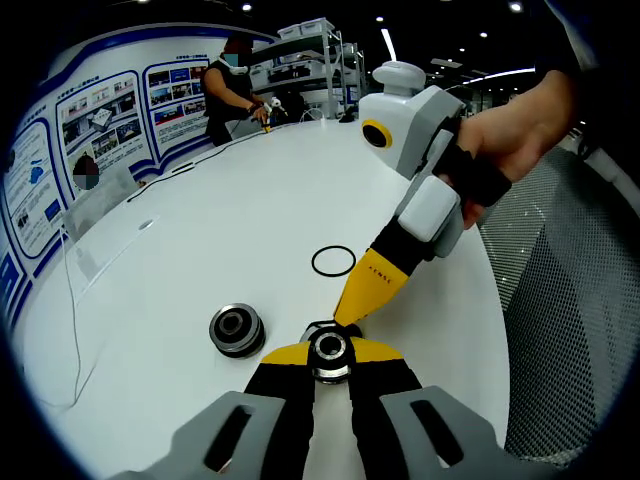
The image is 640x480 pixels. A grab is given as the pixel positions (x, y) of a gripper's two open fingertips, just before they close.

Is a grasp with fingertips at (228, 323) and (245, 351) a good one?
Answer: No

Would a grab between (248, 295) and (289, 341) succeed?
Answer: No

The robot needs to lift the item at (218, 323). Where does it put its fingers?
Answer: [[210, 357], [269, 309]]

